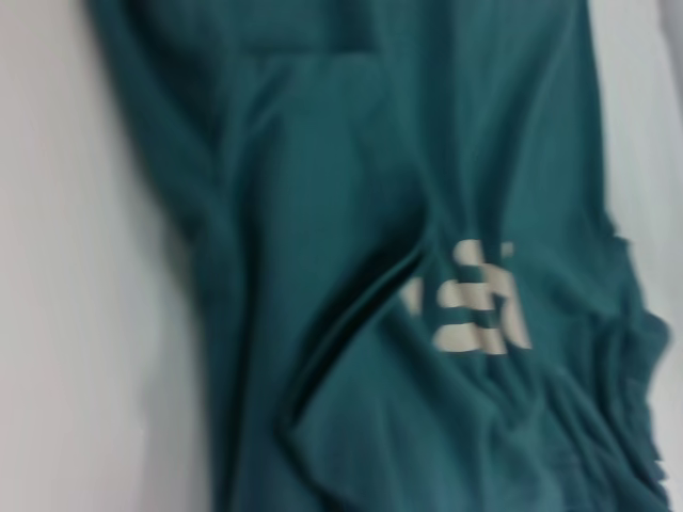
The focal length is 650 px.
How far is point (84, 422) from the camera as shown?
17.0cm

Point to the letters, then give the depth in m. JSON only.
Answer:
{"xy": [469, 305], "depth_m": 0.302}

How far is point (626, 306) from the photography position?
1.474 ft

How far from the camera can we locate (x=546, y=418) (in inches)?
14.18

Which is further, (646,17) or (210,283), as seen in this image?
(646,17)

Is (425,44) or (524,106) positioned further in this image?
(524,106)

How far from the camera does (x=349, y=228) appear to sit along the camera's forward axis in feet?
0.804

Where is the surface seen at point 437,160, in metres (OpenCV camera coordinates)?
(0.049, -0.048, 0.310)

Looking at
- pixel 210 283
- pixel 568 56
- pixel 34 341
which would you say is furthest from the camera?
pixel 568 56

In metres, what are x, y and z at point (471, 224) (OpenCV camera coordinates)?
(0.065, -0.017, 0.309)

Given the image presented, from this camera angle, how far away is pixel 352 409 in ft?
0.769

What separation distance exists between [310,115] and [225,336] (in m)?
0.091

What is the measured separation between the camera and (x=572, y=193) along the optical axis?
1.449ft

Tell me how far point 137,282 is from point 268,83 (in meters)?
0.083

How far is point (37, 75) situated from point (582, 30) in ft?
1.515

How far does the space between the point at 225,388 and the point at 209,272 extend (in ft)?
0.117

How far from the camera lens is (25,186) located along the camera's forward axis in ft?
0.554

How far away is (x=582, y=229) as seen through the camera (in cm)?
43.3
